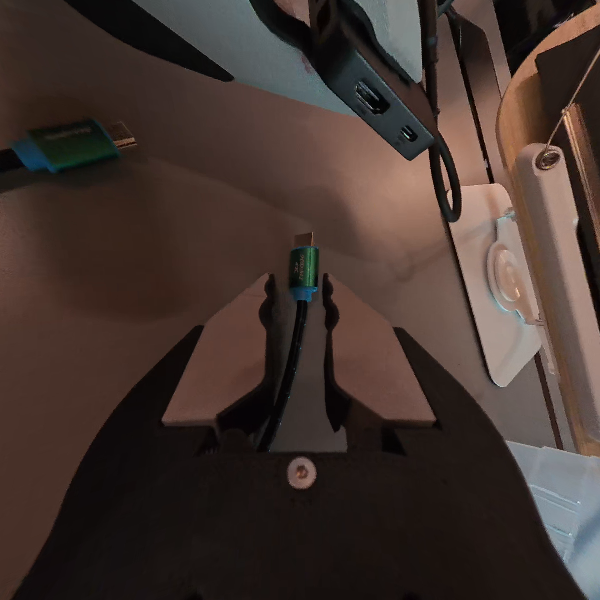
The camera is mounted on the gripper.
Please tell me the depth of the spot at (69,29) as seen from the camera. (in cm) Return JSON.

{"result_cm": 11.8}

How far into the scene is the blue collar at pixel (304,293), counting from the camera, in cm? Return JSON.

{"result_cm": 14.7}

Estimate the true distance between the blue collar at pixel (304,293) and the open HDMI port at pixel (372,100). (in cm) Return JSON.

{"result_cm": 9.2}

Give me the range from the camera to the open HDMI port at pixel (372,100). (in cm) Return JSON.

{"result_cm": 9.2}

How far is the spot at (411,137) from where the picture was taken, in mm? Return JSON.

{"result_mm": 104}

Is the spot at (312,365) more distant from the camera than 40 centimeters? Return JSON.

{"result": false}

